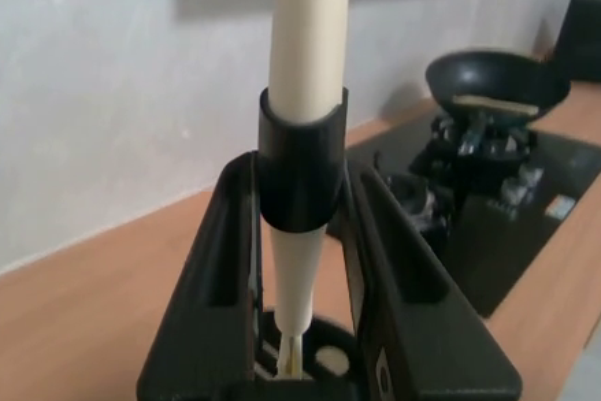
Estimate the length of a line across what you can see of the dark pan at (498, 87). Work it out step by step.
Physical size: about 26.9 cm
Opposite edges: (426, 79), (566, 96)
Size in pixels = sqrt((566 - 426)^2 + (96 - 79)^2) = 141 px
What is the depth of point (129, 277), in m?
0.568
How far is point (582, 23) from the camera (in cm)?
142.4
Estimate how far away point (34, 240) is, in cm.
60.8
